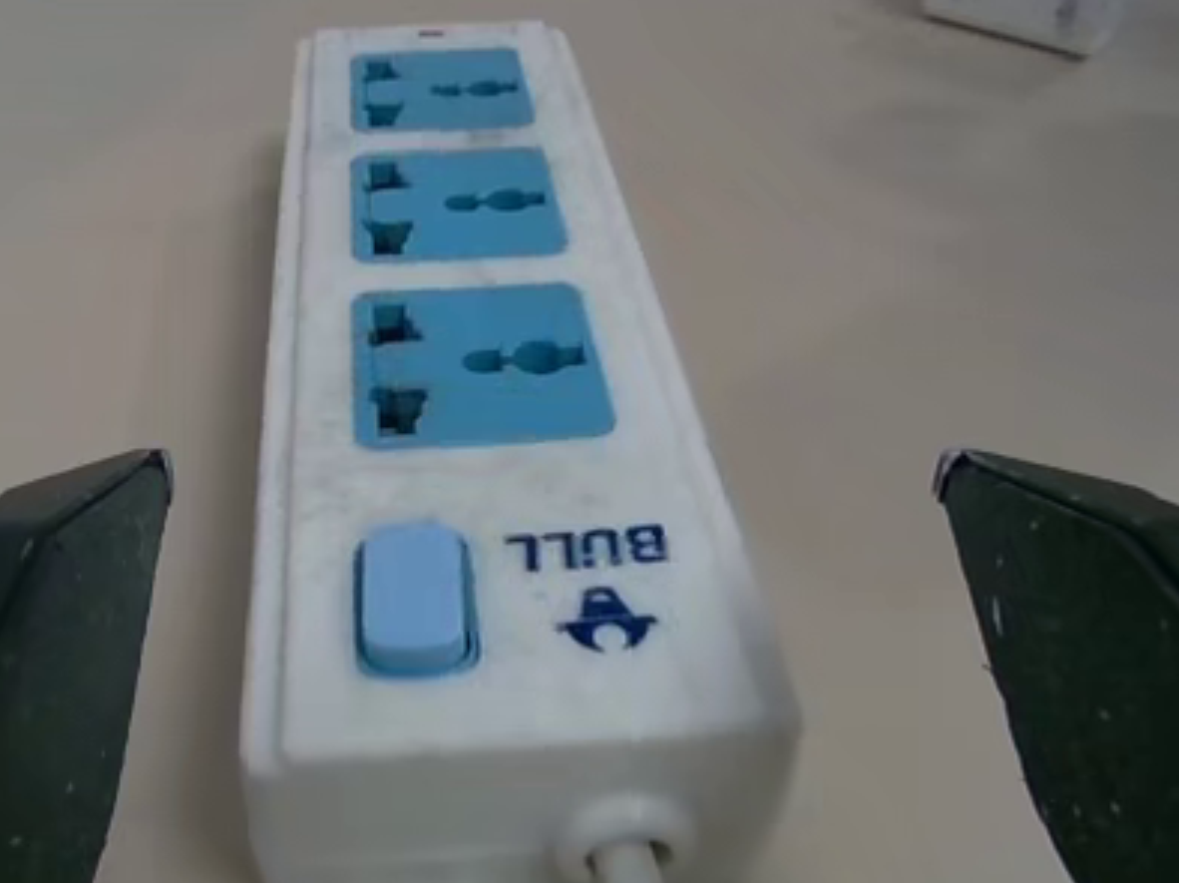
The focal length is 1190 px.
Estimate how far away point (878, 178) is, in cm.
24.6
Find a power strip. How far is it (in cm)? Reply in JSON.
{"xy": [516, 674], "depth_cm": 11.4}
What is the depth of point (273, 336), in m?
0.16
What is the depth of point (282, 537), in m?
0.13
